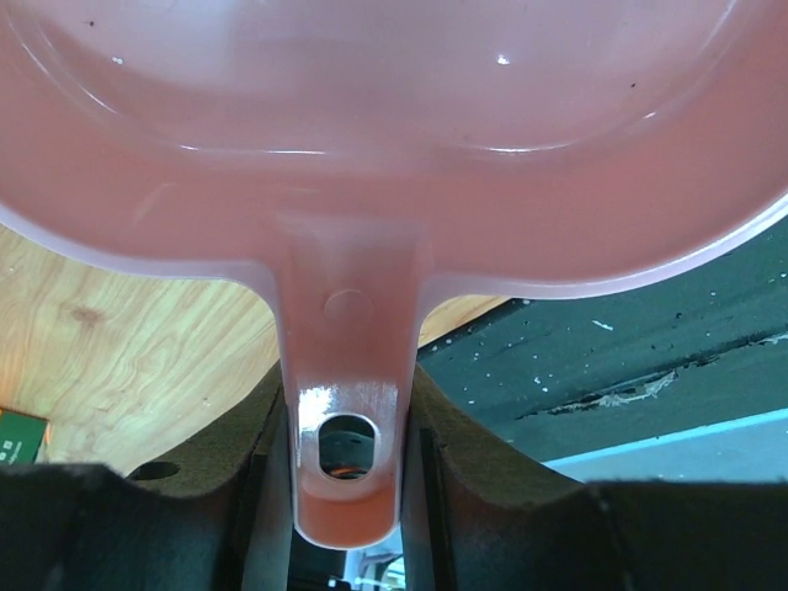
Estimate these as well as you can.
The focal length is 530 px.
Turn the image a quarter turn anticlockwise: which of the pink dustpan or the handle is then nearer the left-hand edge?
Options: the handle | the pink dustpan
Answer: the pink dustpan
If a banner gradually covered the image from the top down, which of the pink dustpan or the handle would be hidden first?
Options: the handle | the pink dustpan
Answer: the pink dustpan
